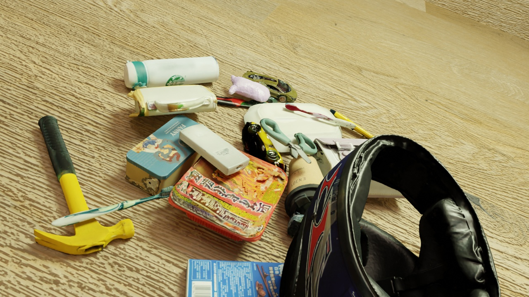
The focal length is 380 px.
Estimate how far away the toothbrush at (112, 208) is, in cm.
58.7
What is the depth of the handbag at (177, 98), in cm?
76.2
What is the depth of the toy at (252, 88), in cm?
94.5
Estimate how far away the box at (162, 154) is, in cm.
71.7
